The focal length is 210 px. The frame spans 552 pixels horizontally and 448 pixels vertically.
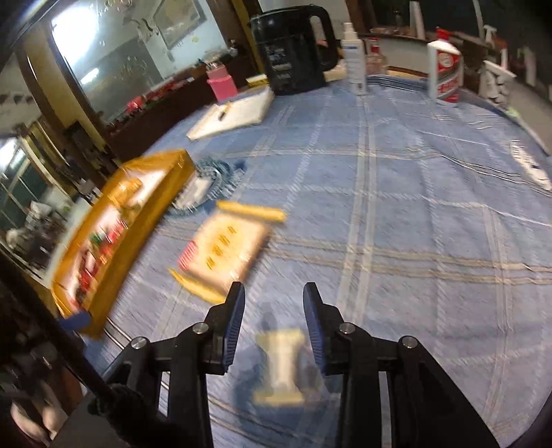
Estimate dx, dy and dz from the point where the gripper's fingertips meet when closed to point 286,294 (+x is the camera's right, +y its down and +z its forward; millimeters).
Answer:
(9, 14, 40)

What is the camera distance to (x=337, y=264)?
17.2 cm

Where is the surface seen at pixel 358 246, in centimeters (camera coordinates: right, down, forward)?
(7.5, 1.2, 17.6)

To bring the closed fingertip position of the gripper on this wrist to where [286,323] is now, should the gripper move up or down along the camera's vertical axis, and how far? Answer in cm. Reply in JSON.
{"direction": "down", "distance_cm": 3.4}

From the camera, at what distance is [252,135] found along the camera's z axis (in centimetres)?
35.4

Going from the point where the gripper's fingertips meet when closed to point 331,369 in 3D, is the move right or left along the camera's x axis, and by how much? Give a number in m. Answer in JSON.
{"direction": "right", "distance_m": 0.019}

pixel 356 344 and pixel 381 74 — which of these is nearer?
pixel 356 344

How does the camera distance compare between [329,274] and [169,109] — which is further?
[169,109]

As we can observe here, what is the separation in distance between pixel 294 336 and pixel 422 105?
0.475 m

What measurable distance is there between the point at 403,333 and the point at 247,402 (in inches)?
5.00

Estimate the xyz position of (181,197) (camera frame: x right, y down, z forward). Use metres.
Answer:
(-0.140, -0.055, 0.299)

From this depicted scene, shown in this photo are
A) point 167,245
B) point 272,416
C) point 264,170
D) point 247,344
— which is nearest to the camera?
point 272,416

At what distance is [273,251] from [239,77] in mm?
1687

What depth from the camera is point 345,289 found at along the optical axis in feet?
0.517

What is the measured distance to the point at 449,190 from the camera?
6.94 inches

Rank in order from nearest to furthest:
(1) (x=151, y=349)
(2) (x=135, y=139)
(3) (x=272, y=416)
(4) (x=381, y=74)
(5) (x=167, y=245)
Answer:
(1) (x=151, y=349), (3) (x=272, y=416), (5) (x=167, y=245), (4) (x=381, y=74), (2) (x=135, y=139)

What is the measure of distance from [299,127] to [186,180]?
8.22 inches

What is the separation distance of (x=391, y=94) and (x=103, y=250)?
61.5cm

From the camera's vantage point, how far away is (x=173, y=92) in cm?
108.6

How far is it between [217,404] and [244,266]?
0.403 ft

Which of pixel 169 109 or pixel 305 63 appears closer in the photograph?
pixel 305 63

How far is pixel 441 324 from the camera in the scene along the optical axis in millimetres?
114

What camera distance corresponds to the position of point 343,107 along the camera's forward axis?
13.51 inches

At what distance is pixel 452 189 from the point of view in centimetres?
17.5

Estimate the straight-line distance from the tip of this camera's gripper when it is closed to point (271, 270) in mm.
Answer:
57

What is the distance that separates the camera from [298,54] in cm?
37.0

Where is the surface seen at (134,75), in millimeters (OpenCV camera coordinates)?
(-2149, -2429, 2051)
